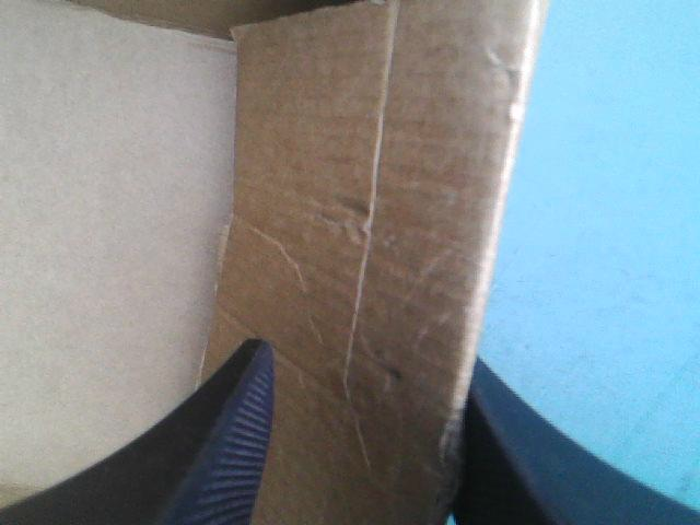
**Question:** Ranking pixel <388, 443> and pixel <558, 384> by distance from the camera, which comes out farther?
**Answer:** pixel <558, 384>

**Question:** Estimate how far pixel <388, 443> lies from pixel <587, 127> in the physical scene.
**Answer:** 5.9 inches

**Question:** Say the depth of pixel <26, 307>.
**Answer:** 7.5 inches

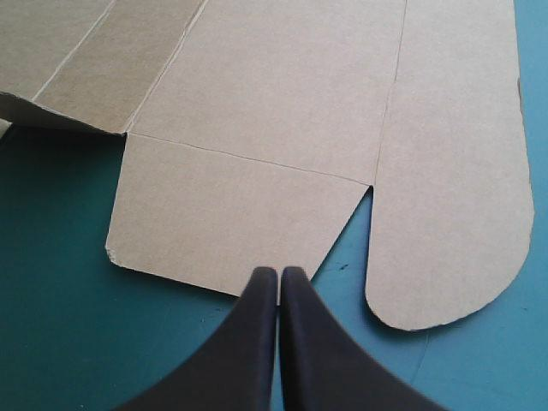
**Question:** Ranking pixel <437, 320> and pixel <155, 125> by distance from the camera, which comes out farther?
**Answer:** pixel <155, 125>

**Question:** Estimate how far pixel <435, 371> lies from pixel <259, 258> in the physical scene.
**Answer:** 4.3 inches

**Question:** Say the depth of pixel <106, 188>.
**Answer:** 11.5 inches

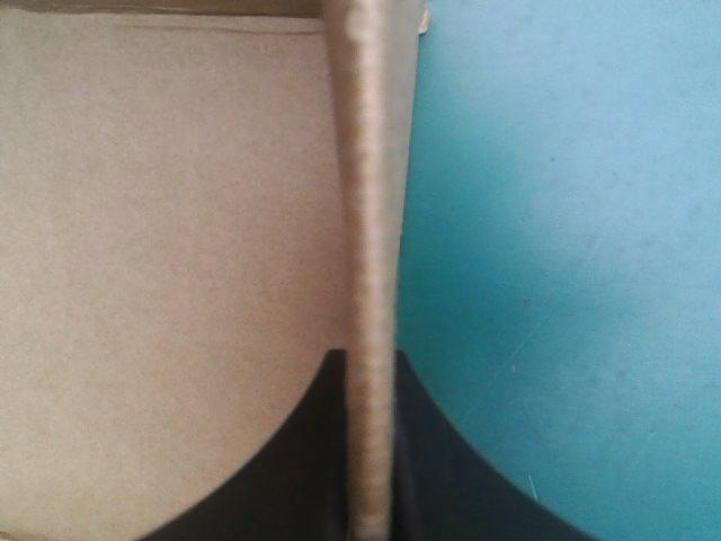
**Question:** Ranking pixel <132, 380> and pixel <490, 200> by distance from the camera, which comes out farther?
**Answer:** pixel <132, 380>

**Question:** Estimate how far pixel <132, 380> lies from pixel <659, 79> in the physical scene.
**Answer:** 6.8 inches

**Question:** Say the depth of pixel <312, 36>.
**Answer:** 5.7 inches

